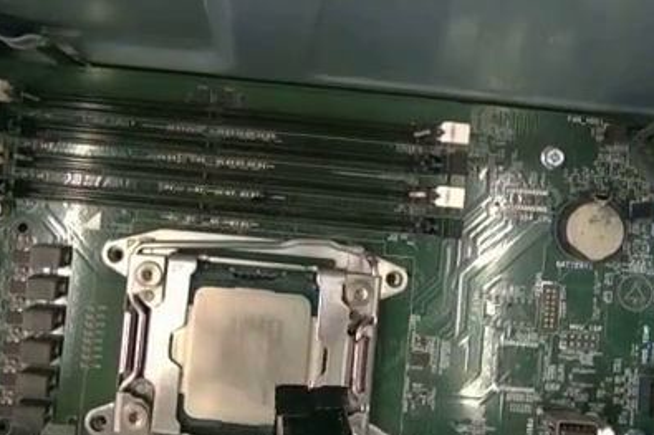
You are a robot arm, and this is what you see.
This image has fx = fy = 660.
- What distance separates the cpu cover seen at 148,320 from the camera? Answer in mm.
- 214 millimetres
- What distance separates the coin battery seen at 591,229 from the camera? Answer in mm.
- 220 millimetres
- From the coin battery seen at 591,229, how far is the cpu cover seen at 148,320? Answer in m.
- 0.151 metres
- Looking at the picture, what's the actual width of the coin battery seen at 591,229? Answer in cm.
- 2.3 centimetres
